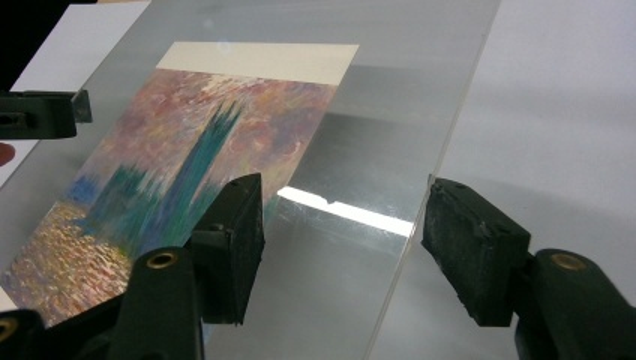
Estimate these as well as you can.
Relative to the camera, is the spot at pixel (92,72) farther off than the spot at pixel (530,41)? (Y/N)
Y
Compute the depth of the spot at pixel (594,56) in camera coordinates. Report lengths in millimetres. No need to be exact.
approximately 134 mm
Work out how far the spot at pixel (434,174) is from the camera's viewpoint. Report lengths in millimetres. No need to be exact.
approximately 145 mm
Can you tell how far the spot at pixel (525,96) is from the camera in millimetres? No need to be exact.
approximately 140 mm
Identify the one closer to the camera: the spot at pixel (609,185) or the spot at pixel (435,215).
the spot at pixel (435,215)
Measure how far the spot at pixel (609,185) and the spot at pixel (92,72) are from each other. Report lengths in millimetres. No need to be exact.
approximately 419 mm
